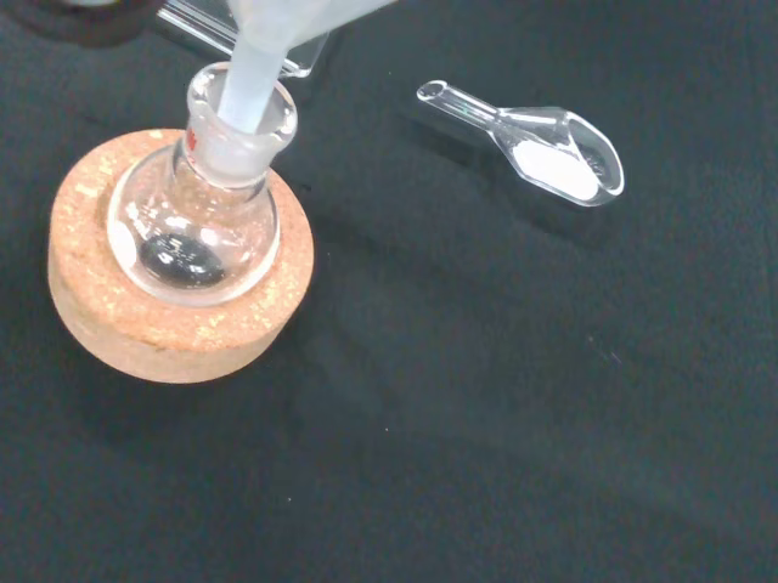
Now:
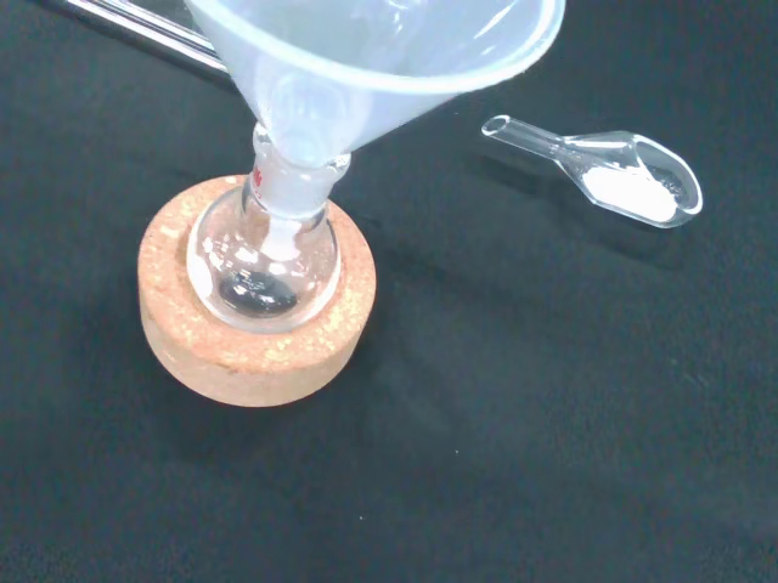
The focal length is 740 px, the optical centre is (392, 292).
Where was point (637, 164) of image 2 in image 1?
[568, 142]
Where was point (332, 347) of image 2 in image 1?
[268, 325]
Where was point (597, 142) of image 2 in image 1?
[531, 116]
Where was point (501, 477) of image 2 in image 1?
[428, 455]
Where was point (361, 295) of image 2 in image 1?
[299, 269]
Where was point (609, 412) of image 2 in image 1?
[531, 389]
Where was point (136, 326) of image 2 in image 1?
[43, 291]
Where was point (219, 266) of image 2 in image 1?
[145, 233]
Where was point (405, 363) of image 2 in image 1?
[335, 338]
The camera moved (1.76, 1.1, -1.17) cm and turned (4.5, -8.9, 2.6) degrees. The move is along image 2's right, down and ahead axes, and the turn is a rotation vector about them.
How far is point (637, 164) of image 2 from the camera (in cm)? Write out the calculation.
In image 1: (568, 142)
Lens distortion: small
Corrected for the turn = (568, 142) rotated by (-4.5, 8.9, -2.6) degrees = (686, 185)
Parallax in x = 686 − 637 = 49 px
Pixels from centre = 686 − 392 = 294 px
Depth = (focal length × move right − pixels from centre × move ahead) ÷ parallax = (740 × 1.76 − 294 × (-1.17)) ÷ 49 = (1302.4 − (-343.98)) ÷ 49 = 1646.38 ÷ 49 = 33.6 cm
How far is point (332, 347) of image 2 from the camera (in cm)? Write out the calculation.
In image 1: (268, 325)
Lens distortion: small
Corrected for the turn = (268, 325) rotated by (-4.5, 8.9, -2.6) degrees = (387, 386)
Parallax in x = 387 − 332 = 55 px
Pixels from centre = 387 − 392 = -5 px
Depth = (focal length × move right − pixels from centre × move ahead) ÷ parallax = (740 × 1.76 − (-5) × (-1.17)) ÷ 55 = (1302.4 − 5.85) ÷ 55 = 1296.55 ÷ 55 = 23.6 cm
